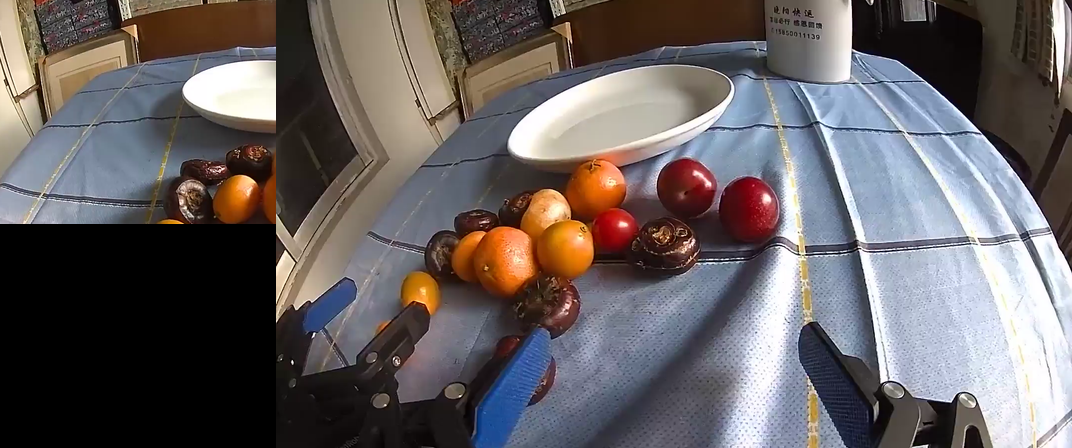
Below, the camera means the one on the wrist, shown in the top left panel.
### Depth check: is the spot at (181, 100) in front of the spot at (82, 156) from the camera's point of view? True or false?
false

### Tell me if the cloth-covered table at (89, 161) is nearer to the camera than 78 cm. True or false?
true

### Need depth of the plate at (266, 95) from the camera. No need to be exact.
~34 cm

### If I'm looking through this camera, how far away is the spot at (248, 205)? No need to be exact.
~15 cm

